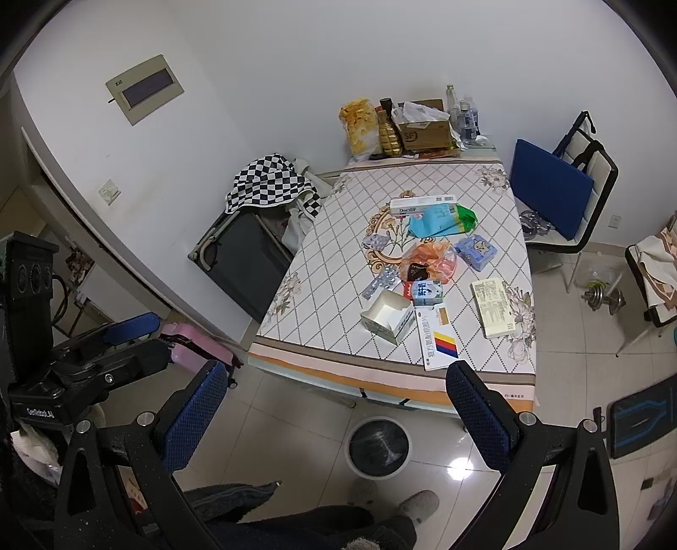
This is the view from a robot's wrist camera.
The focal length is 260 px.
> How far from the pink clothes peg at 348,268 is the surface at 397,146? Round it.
I'd need a view that shows the pink clothes peg, and this one doesn't.
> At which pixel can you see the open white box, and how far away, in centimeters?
388,315, 50 cm
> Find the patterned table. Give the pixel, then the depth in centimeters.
339,305, 65 cm
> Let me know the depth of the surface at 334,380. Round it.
54 cm
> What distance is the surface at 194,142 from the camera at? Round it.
107 cm
